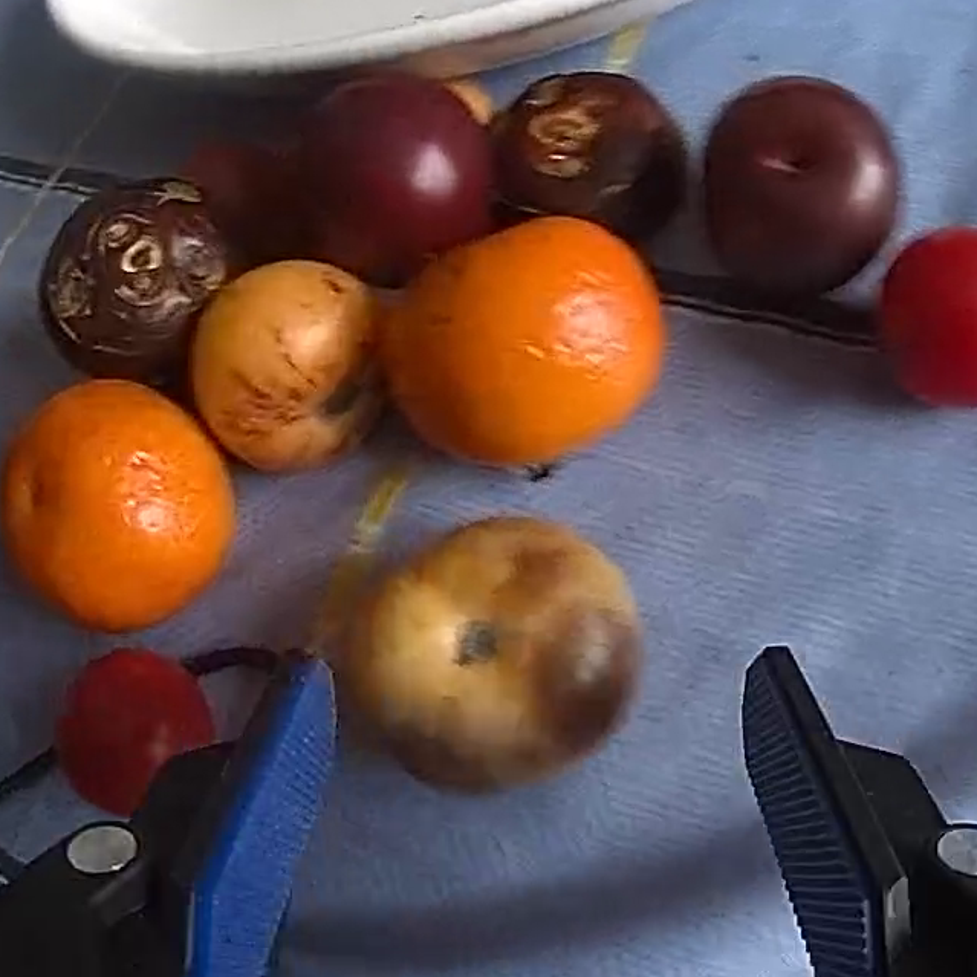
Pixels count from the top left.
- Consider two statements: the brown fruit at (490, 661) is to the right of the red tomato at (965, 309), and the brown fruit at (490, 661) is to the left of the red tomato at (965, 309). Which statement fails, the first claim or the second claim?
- The first claim.
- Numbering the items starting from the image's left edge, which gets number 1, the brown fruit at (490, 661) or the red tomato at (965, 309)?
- The brown fruit.
